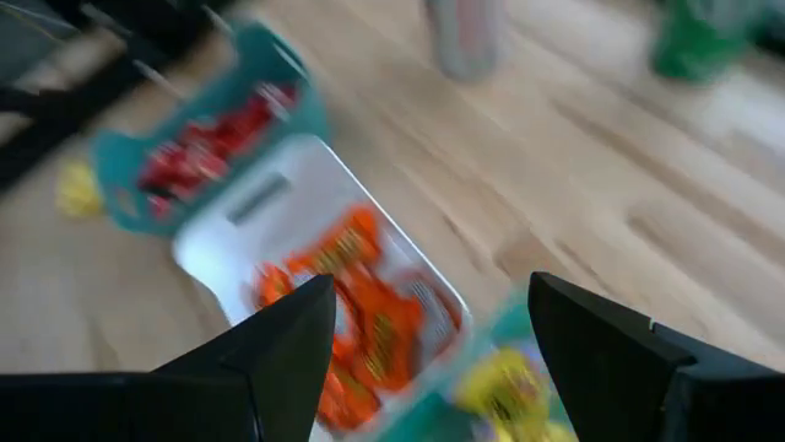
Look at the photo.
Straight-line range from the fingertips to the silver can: 0.28 m.
